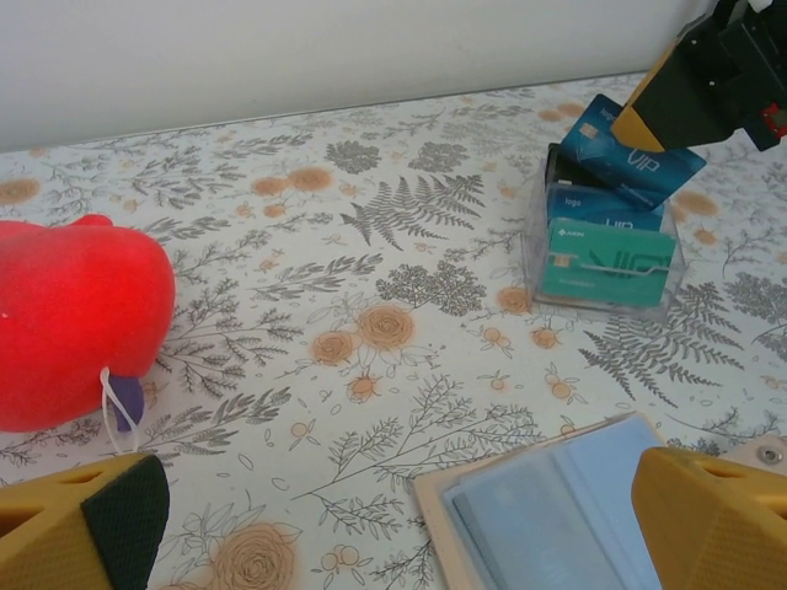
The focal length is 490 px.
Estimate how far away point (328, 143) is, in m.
0.52
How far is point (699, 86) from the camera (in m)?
0.27
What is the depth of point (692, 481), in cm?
7.6
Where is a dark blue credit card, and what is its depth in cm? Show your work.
Position in the image: (633, 159)
Edge pixels: (578, 118), (678, 188)
Apparent span = √((678 − 578)² + (188 − 118)²) = 122 px
True span ≈ 8.9 cm
Depth = focal length × true span ÷ apparent span = 490 × 8.9 ÷ 122 = 35.7 cm
